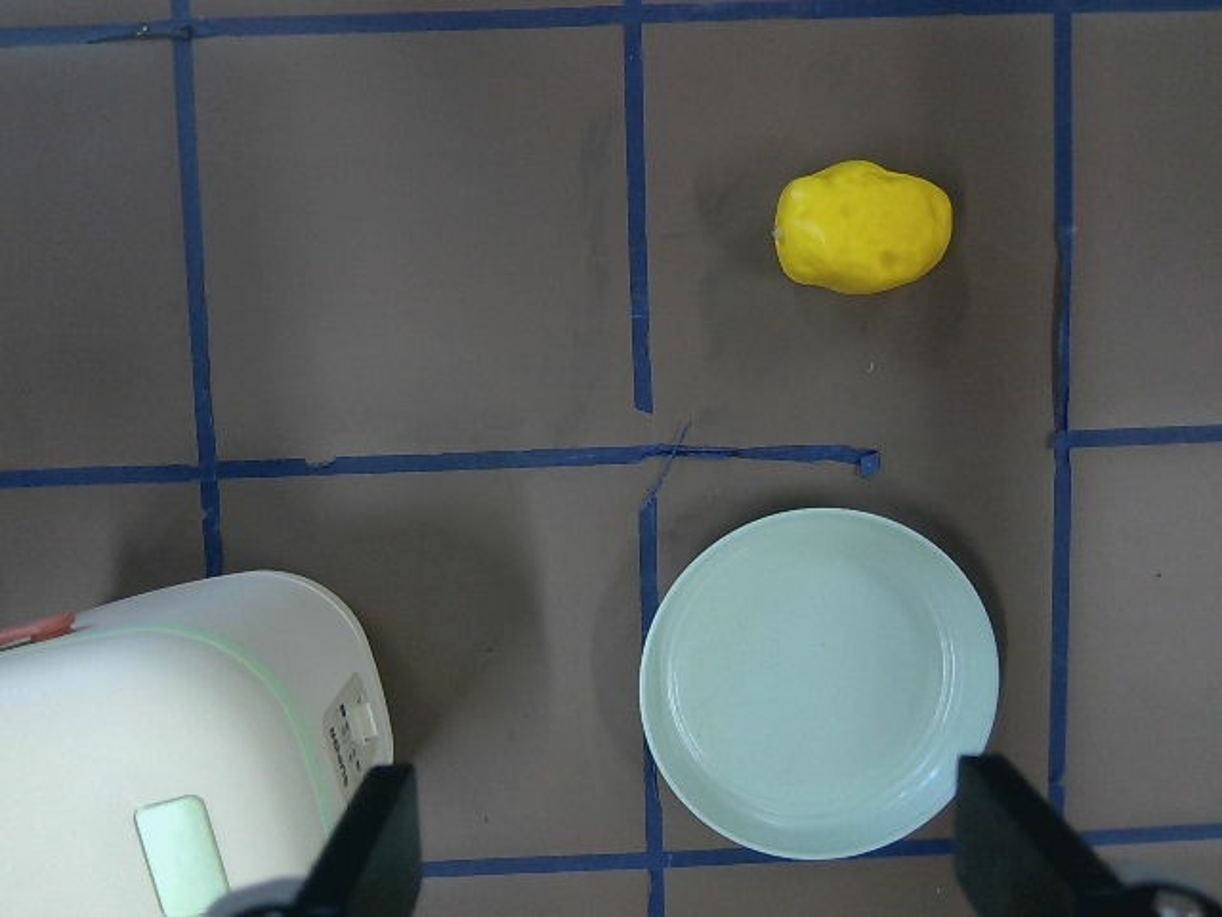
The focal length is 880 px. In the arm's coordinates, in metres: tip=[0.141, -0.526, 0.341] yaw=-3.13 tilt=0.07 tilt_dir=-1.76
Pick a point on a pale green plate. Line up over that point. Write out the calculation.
Pale green plate: at (820, 681)
Going straight down, the gripper lands at: (631, 546)
Gap right in the picture: about 0.106 m
Gap up in the picture: about -0.078 m
Picture right, in the arm's axes = (cos(yaw), sin(yaw)) = (cos(-3.13), sin(-3.13)) = (-1.000, -0.012)
Picture up, in the arm's axes = (-sin(yaw), cos(yaw)) = (0.012, -1.000)
Move = gap right * picture right + gap up * picture up = 0.106 * (-1.000, -0.012) + (-0.078) * (0.012, -1.000) = (-0.107, 0.077) m
Goal = tip + move = (0.141, -0.526) + (-0.107, 0.077) = (0.034, -0.449) m
Distance to move = sqrt((-0.107)^2 + 0.077^2) = 0.132 m
Already lined up (within 0.02 m)? 0.132 >= 0.02, so no
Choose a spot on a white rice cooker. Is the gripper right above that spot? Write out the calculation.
White rice cooker: at (210, 709)
Going straight down, the gripper lands at: (631, 546)
Gap right in the picture: about -0.159 m
Gap up in the picture: about -0.035 m
Picture right, in the arm's axes = (cos(yaw), sin(yaw)) = (cos(-3.13), sin(-3.13)) = (-1.000, -0.012)
Picture up, in the arm's axes = (-sin(yaw), cos(yaw)) = (0.012, -1.000)
Move = gap right * picture right + gap up * picture up = -0.159 * (-1.000, -0.012) + (-0.035) * (0.012, -1.000) = (0.159, 0.037) m
Goal = tip + move = (0.141, -0.526) + (0.159, 0.037) = (0.300, -0.489) m
Distance to move = sqrt(0.159^2 + 0.037^2) = 0.163 m
Lined up (within 0.02 m)? 0.163 >= 0.02, so no
